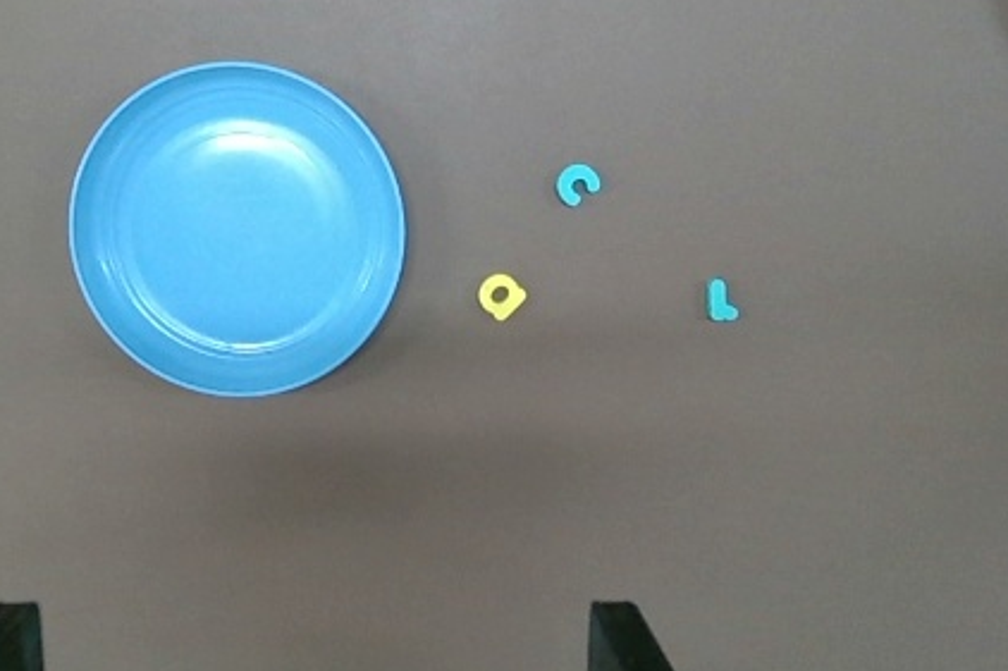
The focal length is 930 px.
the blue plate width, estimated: 0.20 metres
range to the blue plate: 0.56 metres
